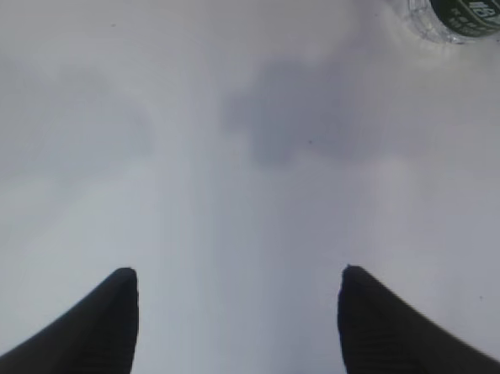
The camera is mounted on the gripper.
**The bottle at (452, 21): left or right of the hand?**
Right

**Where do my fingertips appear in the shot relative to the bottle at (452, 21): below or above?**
Below

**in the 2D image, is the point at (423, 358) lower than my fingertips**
Yes

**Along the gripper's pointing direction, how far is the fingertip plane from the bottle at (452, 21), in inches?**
5.8 inches

